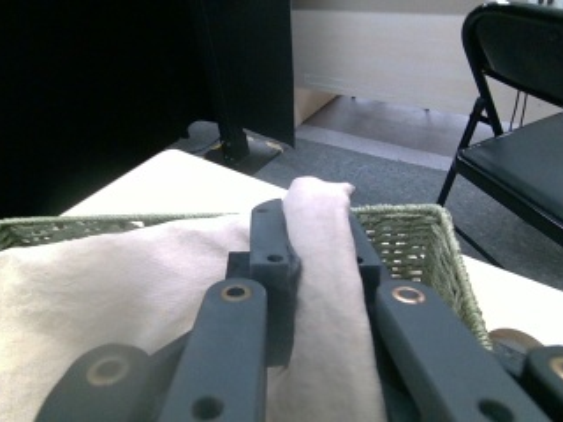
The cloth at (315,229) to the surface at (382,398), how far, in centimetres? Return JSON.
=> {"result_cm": 4.1}
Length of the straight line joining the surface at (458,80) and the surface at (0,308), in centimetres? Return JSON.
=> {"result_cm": 151.4}
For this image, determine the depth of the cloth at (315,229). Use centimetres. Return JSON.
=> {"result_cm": 9.5}
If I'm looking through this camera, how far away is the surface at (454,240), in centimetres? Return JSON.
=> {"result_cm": 24.9}
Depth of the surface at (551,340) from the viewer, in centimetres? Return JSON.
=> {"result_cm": 31.7}
